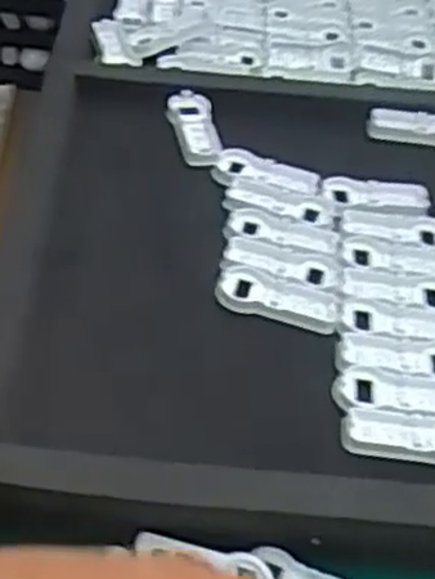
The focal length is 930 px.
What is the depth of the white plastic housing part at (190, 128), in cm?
52.7
